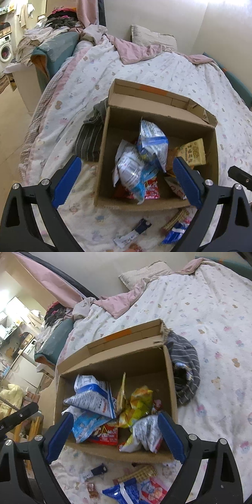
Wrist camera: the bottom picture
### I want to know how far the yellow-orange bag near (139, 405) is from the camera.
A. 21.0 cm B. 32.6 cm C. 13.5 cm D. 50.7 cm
A.

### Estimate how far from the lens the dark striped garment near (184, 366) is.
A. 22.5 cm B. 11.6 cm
A.

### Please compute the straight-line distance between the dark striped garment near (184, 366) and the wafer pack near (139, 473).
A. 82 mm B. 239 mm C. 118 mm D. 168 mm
B.

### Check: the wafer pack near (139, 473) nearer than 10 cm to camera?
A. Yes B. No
B.

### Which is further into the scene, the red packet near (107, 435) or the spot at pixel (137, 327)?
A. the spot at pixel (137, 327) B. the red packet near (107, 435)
A.

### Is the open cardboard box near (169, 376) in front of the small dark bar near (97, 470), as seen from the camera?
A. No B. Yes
B.

